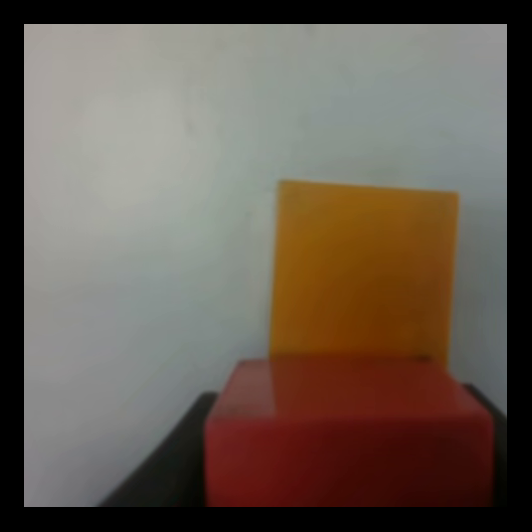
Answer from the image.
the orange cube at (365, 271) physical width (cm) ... 4.1
